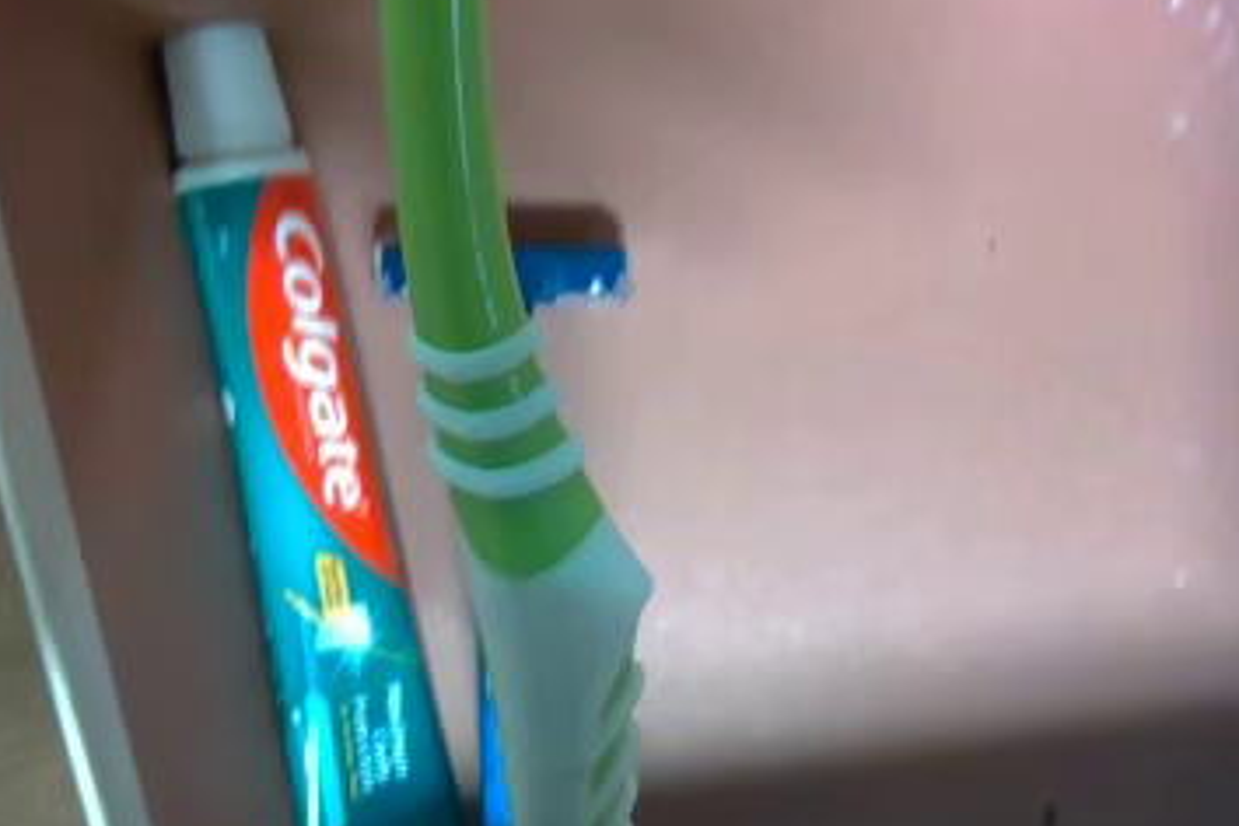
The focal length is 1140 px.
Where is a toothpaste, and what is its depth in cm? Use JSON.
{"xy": [376, 799], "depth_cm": 20.5}
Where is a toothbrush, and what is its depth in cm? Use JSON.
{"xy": [554, 572], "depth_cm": 7.7}
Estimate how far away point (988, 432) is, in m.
0.206
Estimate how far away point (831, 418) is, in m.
0.204
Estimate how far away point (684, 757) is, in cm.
21.9
